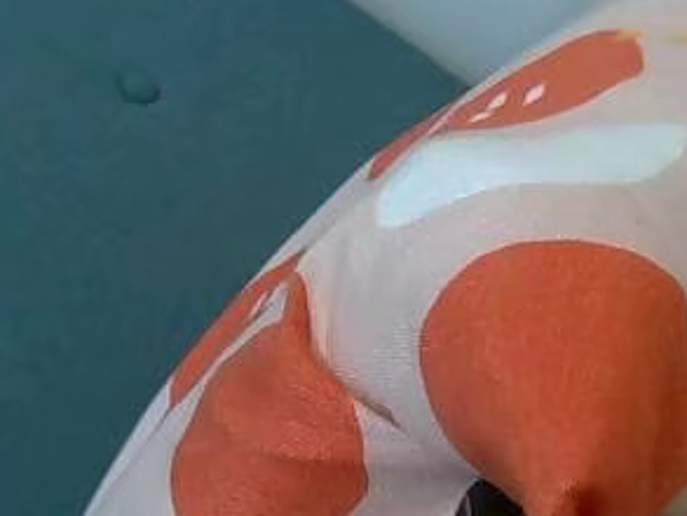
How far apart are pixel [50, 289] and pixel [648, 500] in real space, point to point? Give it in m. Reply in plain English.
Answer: Taking depth into account, pixel [50, 289] and pixel [648, 500] are 0.550 metres apart.
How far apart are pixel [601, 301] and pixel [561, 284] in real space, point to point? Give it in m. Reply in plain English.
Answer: Taking depth into account, pixel [601, 301] and pixel [561, 284] are 0.004 metres apart.
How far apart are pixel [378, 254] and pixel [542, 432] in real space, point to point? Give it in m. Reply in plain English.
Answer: Taking depth into account, pixel [378, 254] and pixel [542, 432] are 0.049 metres apart.
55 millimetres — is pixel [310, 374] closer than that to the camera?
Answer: No.
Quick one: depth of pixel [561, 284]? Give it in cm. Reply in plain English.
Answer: Seen from the camera, pixel [561, 284] lies at a depth of 8.9 centimetres.
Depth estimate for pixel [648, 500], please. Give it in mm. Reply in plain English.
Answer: The camera is separated from pixel [648, 500] by 78 millimetres.
